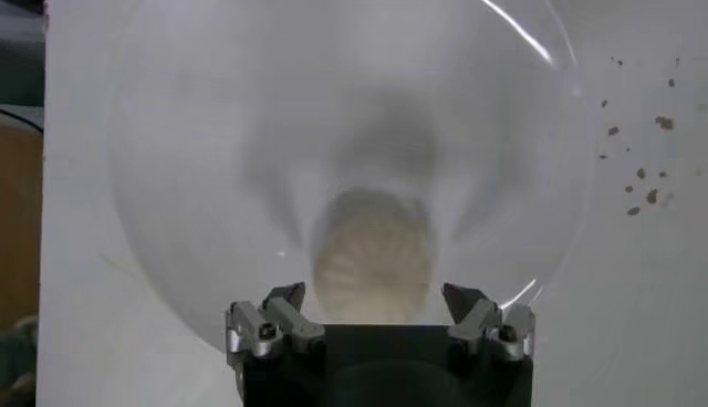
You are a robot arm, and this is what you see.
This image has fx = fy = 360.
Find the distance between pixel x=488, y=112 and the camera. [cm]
25.8cm
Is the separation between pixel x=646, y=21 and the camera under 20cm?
no
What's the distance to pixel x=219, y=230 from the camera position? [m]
0.254m
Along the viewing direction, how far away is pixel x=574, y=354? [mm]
286mm
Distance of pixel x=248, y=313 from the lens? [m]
0.159m
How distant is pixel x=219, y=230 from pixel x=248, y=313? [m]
0.111m
